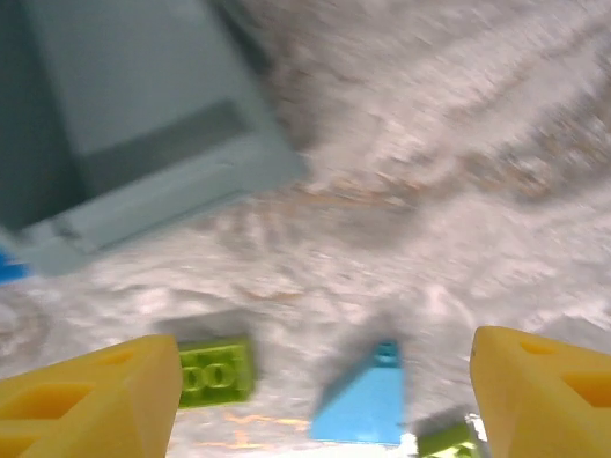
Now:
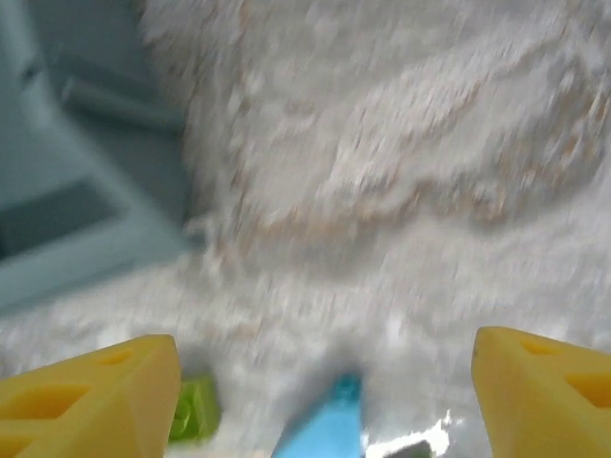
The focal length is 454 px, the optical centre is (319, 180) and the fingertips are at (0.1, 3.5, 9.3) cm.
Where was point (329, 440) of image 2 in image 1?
[366, 406]
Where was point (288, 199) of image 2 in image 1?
[335, 166]
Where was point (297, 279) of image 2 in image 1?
[340, 246]
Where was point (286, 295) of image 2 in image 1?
[327, 261]
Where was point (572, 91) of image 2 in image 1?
out of view
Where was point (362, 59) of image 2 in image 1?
[414, 32]
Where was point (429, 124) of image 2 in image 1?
[478, 98]
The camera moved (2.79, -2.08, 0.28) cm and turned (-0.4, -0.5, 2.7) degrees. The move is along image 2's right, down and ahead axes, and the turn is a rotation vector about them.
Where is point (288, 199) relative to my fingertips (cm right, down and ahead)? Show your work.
Same point in image 1: (335, 166)
Lens distortion: small
Corrected for the turn = (335, 166) rotated by (0.4, 0.5, -2.7) degrees = (338, 162)
Shift in x = 338 - 288 = 50 px
Pixels from centre = 338 - 319 = 19 px
Depth = (focal length * move right - pixels from centre * move ahead) / shift = (454 * 2.79 - 19 * 0.28) / 50 = (1266.66 - 5.32) / 50 = 1261.34 / 50 = 25.2 cm
Right of the camera = (x - centre x) * depth / focal length = (288 - 319) * 25.2 / 454 = -1.7 cm
Down from the camera = (y - centre y) * depth / focal length = (199 - 180) * 25.2 / 454 = 1.1 cm
From the fingertips = (right, down, depth) - fingertips = (-1.7, 1.1, 25.2) - (0.1, 3.5, 9.3) = (-1.8, -2.4, 15.9) cm
Between the fingers? no
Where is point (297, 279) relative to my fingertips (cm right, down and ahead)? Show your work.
Same point in image 1: (340, 246)
Lens distortion: small
Corrected for the turn = (340, 246) rotated by (0.4, 0.5, -2.7) degrees = (347, 242)
Shift in x = 347 - 297 = 50 px
Pixels from centre = 347 - 319 = 28 px
Depth = (focal length * move right - pixels from centre * move ahead) / shift = (454 * 2.79 - 28 * 0.28) / 50 = (1266.66 - 7.84) / 50 = 1258.82 / 50 = 25.2 cm
Right of the camera = (x - centre x) * depth / focal length = (297 - 319) * 25.2 / 454 = -1.2 cm
Down from the camera = (y - centre y) * depth / focal length = (279 - 180) * 25.2 / 454 = 5.5 cm
From the fingertips = (right, down, depth) - fingertips = (-1.2, 5.5, 25.2) - (0.1, 3.5, 9.3) = (-1.3, 2.0, 15.9) cm
Between the fingers? no
